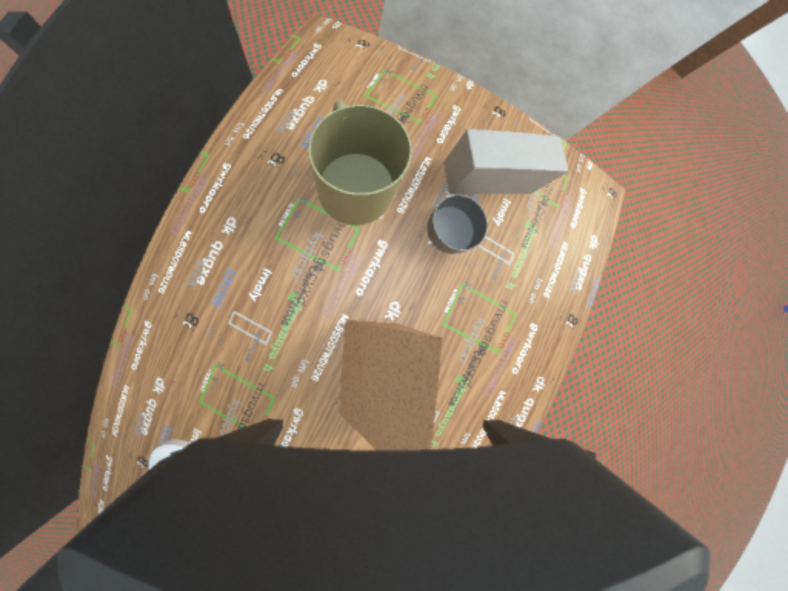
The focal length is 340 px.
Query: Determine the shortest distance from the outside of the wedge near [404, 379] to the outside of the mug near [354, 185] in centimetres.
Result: 10.4 centimetres
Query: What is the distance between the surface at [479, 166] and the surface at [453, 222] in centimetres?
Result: 9.1 centimetres
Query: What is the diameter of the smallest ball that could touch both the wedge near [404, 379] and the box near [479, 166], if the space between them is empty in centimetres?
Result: 16.1 centimetres
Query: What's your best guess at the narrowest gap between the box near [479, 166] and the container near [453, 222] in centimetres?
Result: 1.2 centimetres
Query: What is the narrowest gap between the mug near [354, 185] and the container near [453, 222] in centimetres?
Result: 4.4 centimetres
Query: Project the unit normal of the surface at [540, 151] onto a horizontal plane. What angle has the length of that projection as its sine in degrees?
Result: 0°
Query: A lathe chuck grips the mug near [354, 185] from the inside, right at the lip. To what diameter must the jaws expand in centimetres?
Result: 8.4 centimetres
